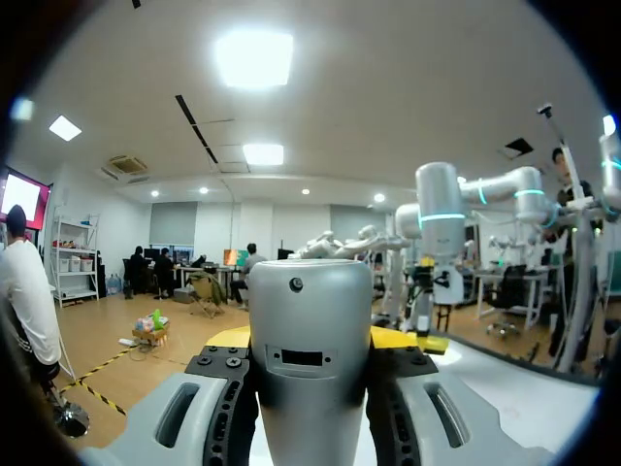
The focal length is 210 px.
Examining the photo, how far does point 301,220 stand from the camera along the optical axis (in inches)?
192.40

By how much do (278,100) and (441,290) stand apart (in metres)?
2.223

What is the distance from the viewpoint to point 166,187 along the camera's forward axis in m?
3.594

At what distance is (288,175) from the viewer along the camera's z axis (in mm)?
3790

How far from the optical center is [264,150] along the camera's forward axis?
2832 millimetres

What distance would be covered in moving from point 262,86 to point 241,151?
1.459 metres

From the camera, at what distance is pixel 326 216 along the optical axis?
196.29 inches

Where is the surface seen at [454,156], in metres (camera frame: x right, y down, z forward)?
(2.262, -1.361, 2.584)

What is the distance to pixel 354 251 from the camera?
1492 millimetres

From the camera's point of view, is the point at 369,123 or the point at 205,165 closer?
the point at 369,123

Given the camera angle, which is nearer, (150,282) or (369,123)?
(369,123)

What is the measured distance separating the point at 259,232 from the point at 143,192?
3227mm

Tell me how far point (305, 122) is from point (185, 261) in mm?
4203

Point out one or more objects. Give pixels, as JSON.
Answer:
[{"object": "grey probe", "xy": [311, 291]}]

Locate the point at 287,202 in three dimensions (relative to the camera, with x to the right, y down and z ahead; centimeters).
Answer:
(-67.6, -92.0, 490.4)

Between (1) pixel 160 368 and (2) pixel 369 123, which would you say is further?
(2) pixel 369 123

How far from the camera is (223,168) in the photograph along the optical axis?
3.350 m

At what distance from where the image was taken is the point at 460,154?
8.137 feet
